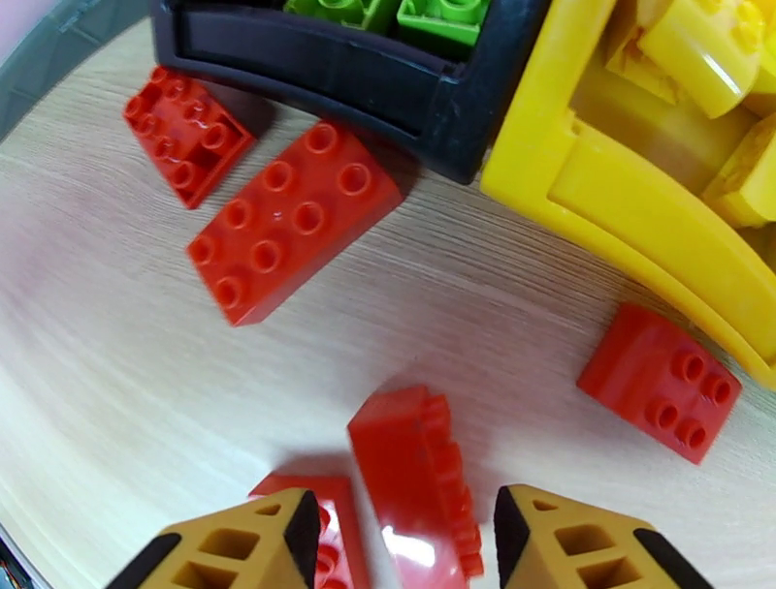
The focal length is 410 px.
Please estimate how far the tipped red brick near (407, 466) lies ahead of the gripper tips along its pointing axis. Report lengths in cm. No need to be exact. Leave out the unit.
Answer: 1
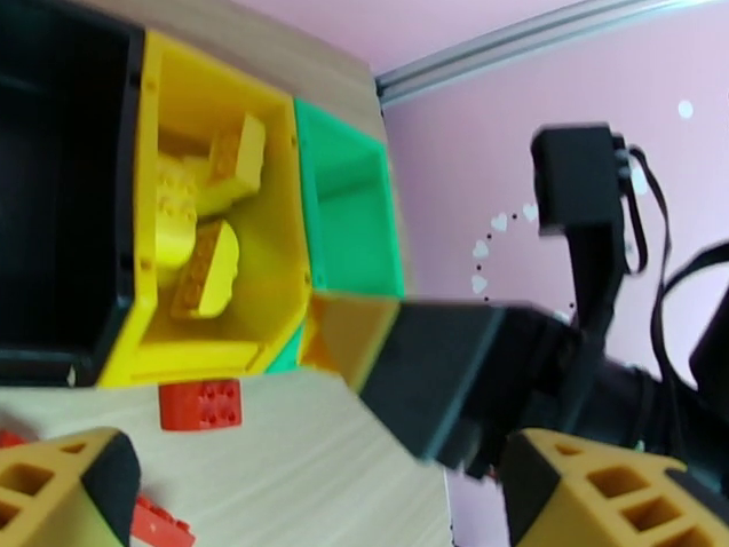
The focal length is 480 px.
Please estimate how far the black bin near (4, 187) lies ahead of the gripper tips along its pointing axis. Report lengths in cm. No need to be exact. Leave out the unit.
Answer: 15
